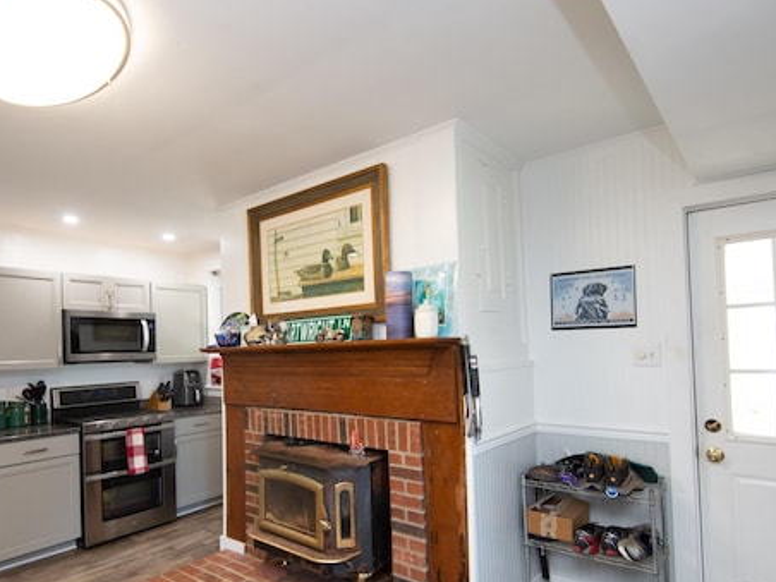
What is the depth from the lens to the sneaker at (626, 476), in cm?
227.7
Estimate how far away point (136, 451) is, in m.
3.707
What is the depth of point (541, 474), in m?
2.484
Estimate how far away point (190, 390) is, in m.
4.602
